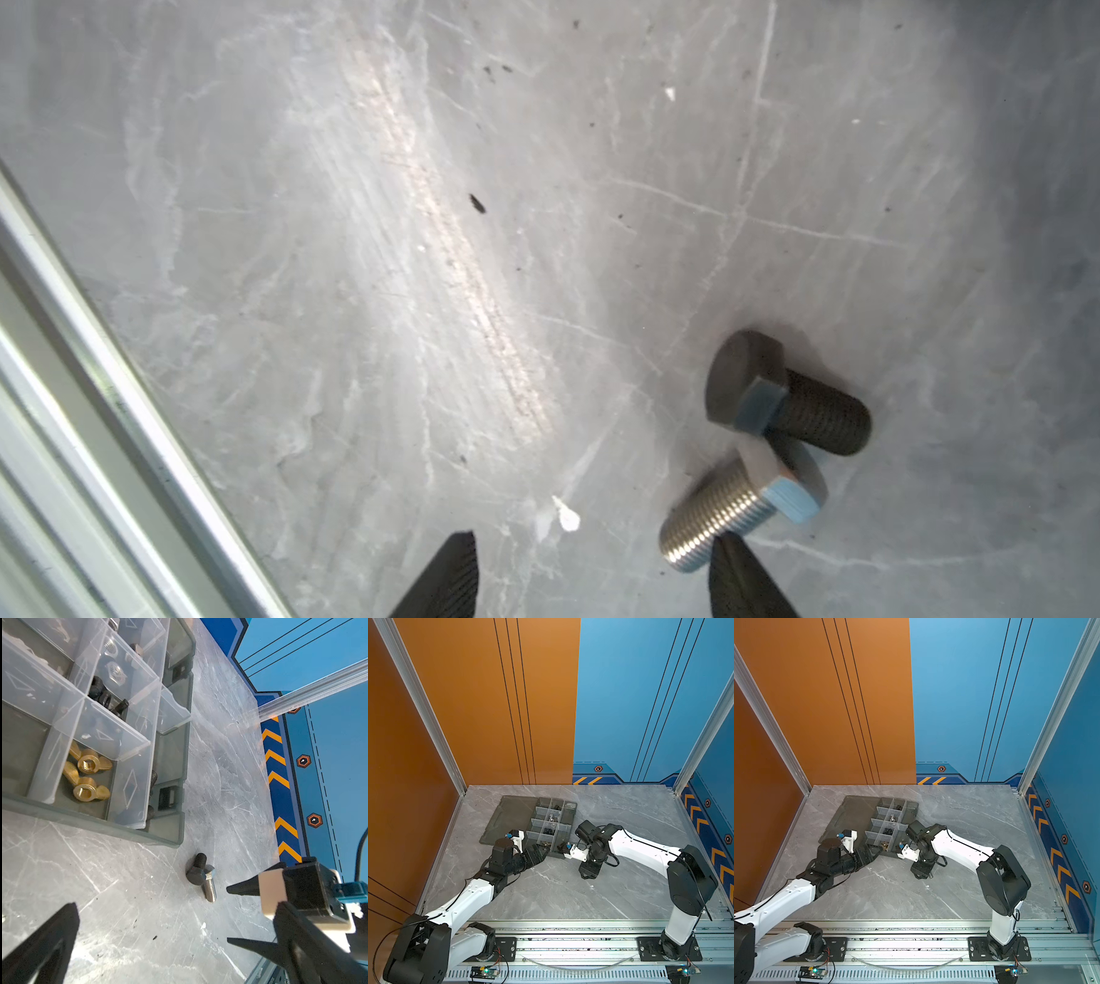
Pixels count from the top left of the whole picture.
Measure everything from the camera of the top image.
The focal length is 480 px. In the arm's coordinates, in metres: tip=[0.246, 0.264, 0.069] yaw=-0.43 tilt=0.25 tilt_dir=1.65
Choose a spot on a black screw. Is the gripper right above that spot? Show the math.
Black screw: at (791, 402)
Spot straight below the gripper: (610, 411)
Error right in the picture ≈ 0.047 m
Error up in the picture ≈ 0.015 m
Picture right, in the arm's axes = (cos(yaw), sin(yaw)) = (cos(-0.43), sin(-0.43)) = (0.909, -0.417)
Picture up, in the arm's axes = (-sin(yaw), cos(yaw)) = (0.417, 0.909)
Move = error right × picture right + error up × picture up = 0.047 × (0.909, -0.417) + 0.015 × (0.417, 0.909) = (0.049, -0.006) m
Goal = tip + move = (0.246, 0.264) + (0.049, -0.006) = (0.295, 0.258) m
Length of the move = √(0.049² + (-0.006)²) = 0.049 m
Lined up (within 0.02 m)? 0.049 ≥ 0.02, so no
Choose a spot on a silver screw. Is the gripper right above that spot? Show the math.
Silver screw: at (720, 512)
Spot straight below the gripper: (610, 411)
Error right in the picture ≈ 0.033 m
Error up in the picture ≈ -0.021 m
Picture right, in the arm's axes = (cos(yaw), sin(yaw)) = (cos(-0.43), sin(-0.43)) = (0.909, -0.417)
Picture up, in the arm's axes = (-sin(yaw), cos(yaw)) = (0.417, 0.909)
Move = error right × picture right + error up × picture up = 0.033 × (0.909, -0.417) + (-0.021) × (0.417, 0.909) = (0.021, -0.033) m
Goal = tip + move = (0.246, 0.264) + (0.021, -0.033) = (0.267, 0.231) m
Length of the move = √(0.021² + (-0.033)²) = 0.039 m
Lined up (within 0.02 m)? 0.039 ≥ 0.02, so no
